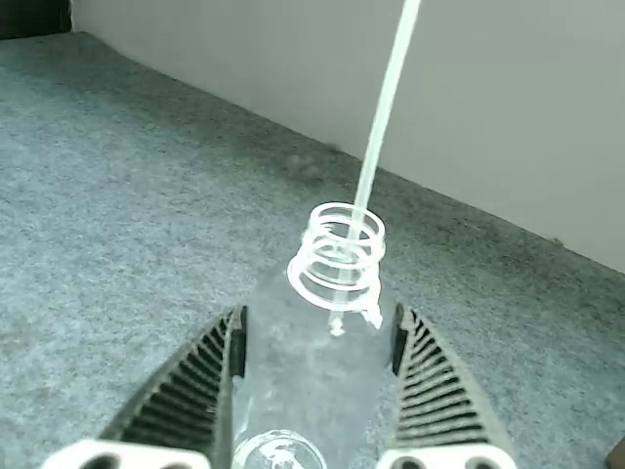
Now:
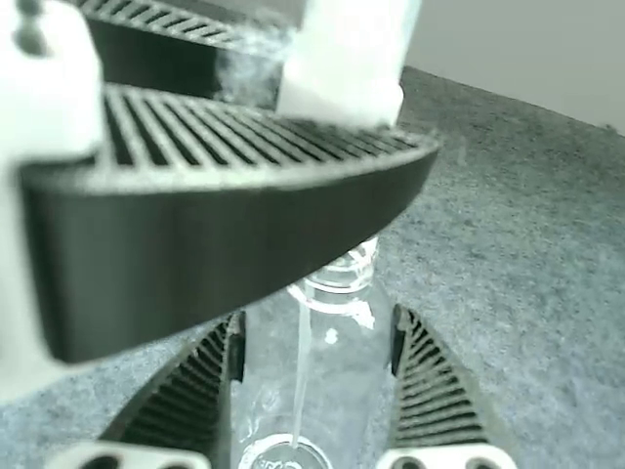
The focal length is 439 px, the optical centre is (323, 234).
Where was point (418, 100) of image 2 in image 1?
[390, 200]
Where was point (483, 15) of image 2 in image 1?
[450, 134]
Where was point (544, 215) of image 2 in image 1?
[498, 317]
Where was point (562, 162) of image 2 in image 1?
[515, 269]
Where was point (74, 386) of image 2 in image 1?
[35, 456]
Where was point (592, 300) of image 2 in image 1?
[539, 402]
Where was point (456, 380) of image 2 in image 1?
on the gripper
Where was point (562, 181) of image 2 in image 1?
[515, 286]
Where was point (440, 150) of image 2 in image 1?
[407, 247]
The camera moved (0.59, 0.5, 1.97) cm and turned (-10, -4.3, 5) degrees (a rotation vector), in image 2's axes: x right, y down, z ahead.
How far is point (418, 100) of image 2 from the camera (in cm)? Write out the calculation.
Match in image 1: (390, 200)
Lens distortion: small
Corrected for the turn = (390, 200) rotated by (10, 4.3, -5) degrees = (420, 112)
Shift in y = 112 − 100 = 12 px
Pixels from centre = 112 − 234 = -122 px
Depth = (focal length × move down − pixels from centre × move ahead) ÷ shift = (439 × 0.5 − (-122) × 1.97) ÷ 12 = (219.5 − (-240.34)) ÷ 12 = 459.84 ÷ 12 = 38.3 cm
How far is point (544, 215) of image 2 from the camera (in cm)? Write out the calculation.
Match in image 1: (498, 317)
Lens distortion: small
Corrected for the turn = (498, 317) rotated by (10, 4.3, -5) degrees = (538, 224)
Shift in y = 224 − 215 = 9 px, too small to triangulate
Estimated depth ≈ 28.9 cm
